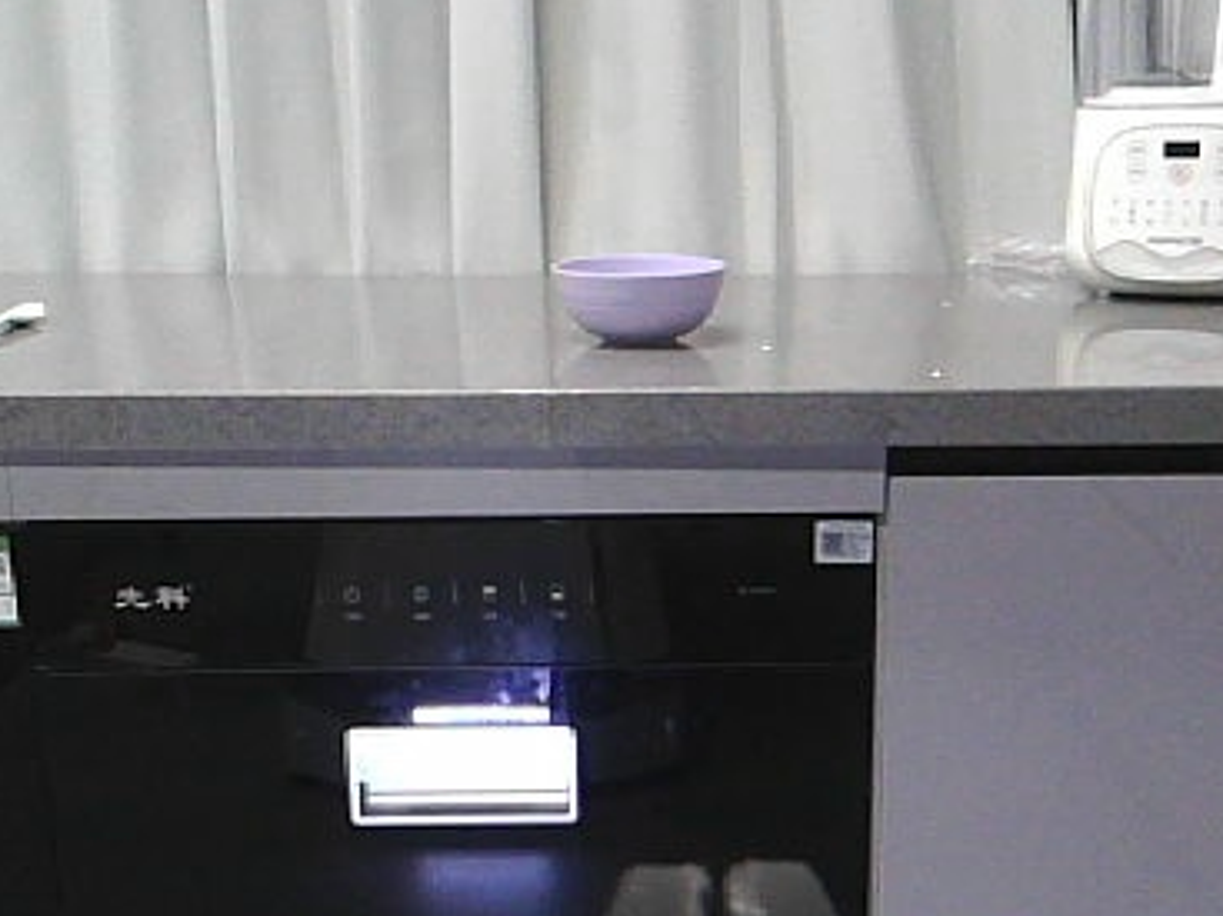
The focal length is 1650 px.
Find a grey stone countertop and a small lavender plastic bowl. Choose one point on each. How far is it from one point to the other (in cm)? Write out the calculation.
Grey stone countertop: pixel (1158, 378), depth ≈ 111.9 cm
Small lavender plastic bowl: pixel (641, 294), depth ≈ 121.1 cm
Gap across the image ≈ 36.0 cm
Depth gap = 121.1 − 111.9 = 9.2 cm
Straight-line distance = √(gap across the image² + depth gap²) = √(36.0² + 9.2²) = 37.2 cm
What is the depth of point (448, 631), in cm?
115.5
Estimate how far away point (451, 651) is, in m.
1.160
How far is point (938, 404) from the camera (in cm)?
109.2
